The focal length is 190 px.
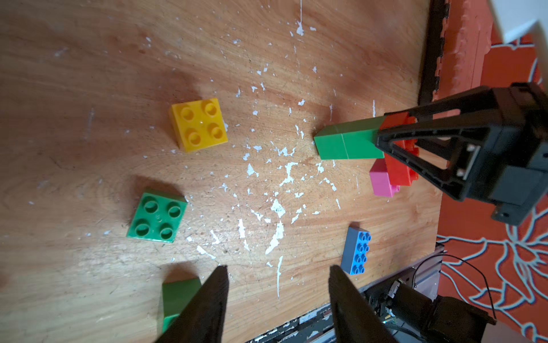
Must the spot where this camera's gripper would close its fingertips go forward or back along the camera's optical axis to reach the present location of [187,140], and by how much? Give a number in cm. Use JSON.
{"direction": "forward", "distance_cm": 3.8}

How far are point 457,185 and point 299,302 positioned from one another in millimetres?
223

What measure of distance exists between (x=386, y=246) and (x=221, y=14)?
0.433 metres

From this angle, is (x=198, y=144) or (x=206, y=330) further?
(x=198, y=144)

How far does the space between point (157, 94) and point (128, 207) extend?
86 millimetres

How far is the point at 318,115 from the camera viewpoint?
25.0 centimetres

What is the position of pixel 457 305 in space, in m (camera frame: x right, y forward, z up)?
(0.316, 0.337, -0.229)

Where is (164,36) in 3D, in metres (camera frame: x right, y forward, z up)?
(-0.090, 0.153, 0.097)

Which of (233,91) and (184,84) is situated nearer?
(184,84)

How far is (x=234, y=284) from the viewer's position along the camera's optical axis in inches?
8.07

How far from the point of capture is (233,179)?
19.4cm

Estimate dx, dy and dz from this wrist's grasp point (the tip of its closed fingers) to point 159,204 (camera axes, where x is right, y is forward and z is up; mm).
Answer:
(-89, 50, 23)

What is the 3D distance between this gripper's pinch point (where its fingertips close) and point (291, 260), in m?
0.164

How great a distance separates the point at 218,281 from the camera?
0.267 ft

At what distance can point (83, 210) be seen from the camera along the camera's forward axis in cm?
13.6

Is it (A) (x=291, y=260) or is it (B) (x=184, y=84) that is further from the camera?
(A) (x=291, y=260)

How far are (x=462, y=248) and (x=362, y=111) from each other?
558 millimetres

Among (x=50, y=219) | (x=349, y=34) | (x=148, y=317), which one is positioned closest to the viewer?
(x=50, y=219)

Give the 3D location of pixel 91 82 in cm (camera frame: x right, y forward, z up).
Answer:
(-12.8, 13.2, 5.4)

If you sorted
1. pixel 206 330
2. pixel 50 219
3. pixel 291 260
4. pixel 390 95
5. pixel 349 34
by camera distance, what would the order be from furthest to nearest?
pixel 390 95
pixel 349 34
pixel 291 260
pixel 50 219
pixel 206 330

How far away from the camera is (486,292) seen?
512 millimetres

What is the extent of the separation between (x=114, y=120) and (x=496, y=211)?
0.313 m

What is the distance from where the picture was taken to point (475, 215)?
52.8 cm

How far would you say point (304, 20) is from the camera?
0.734 feet

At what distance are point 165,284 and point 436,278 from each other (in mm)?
722

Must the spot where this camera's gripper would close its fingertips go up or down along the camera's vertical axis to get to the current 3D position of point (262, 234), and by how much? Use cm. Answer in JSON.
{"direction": "down", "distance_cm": 2.2}

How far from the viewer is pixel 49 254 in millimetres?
129
